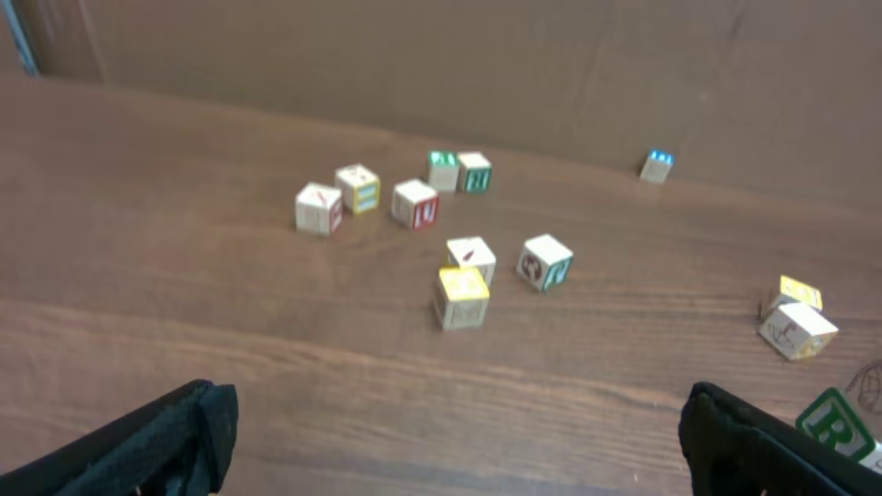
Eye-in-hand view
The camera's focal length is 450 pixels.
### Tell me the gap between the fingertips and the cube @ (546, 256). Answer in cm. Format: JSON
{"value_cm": 27.3}

